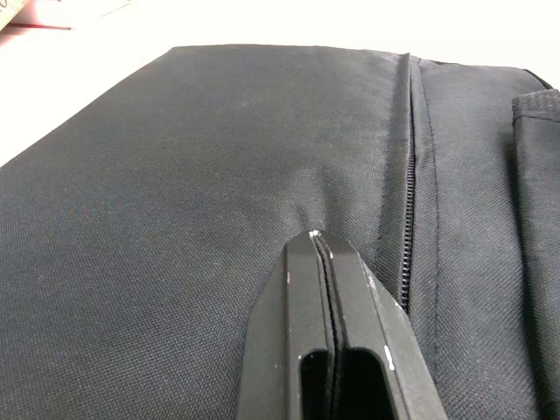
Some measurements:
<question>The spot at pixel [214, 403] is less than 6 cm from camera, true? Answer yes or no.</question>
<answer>no</answer>
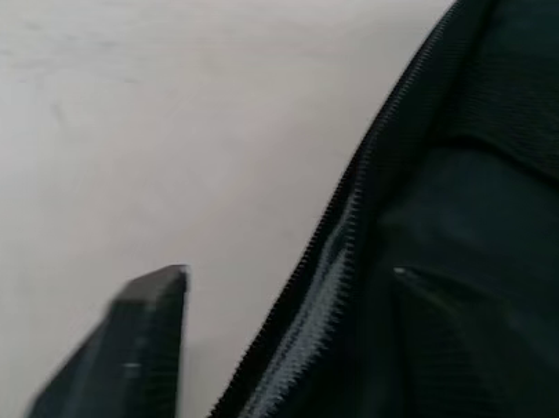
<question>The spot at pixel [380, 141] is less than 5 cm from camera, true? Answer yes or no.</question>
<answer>no</answer>
